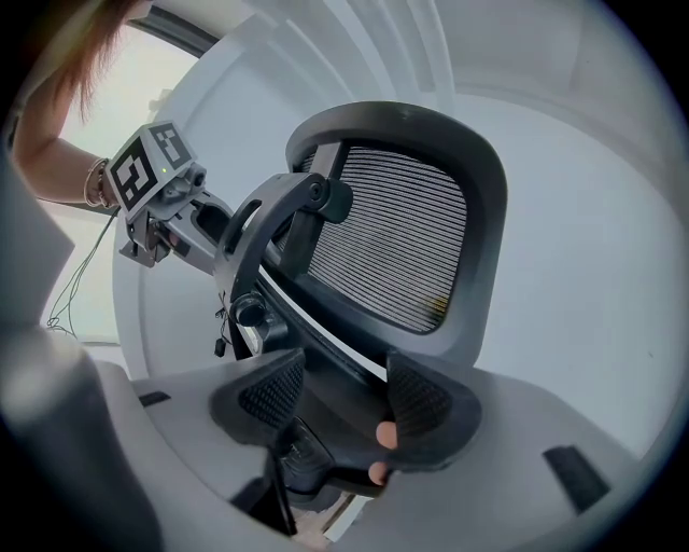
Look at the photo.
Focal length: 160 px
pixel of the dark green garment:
Not in frame
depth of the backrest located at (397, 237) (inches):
4.4
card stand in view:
False
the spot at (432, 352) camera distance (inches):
3.8
